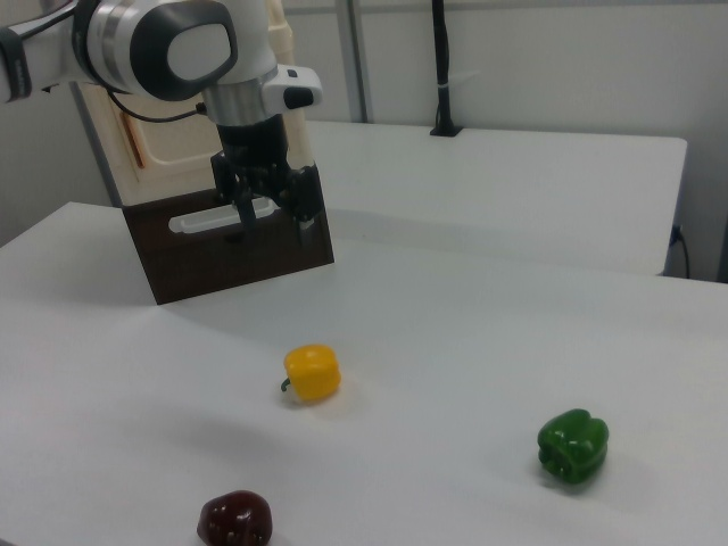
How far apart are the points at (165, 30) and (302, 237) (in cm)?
30.3
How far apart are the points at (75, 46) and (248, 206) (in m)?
0.287
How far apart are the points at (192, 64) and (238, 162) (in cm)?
15.6
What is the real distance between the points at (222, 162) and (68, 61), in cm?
21.6
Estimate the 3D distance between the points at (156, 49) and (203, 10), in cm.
6.2
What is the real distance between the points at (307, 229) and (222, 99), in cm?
18.8
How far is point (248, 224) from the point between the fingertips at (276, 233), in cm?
4.4
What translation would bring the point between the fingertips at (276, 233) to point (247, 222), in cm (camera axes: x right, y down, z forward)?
-4.0, -1.5, 1.3
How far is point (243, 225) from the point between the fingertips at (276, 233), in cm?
4.7
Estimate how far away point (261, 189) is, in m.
0.833
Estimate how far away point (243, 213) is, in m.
0.887
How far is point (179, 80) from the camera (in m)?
0.645
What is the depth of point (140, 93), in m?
0.669
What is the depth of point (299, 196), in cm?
79.9
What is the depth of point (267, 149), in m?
0.780
